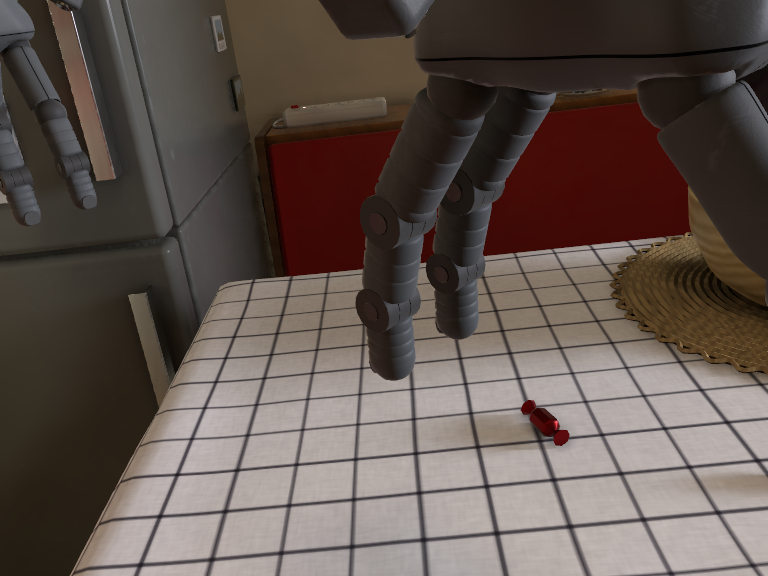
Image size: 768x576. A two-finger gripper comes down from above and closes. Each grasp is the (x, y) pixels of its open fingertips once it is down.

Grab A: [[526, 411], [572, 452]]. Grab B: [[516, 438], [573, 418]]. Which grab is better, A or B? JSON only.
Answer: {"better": "B", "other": "blocked"}

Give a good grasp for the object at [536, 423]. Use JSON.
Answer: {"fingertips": [[527, 438], [568, 424]]}

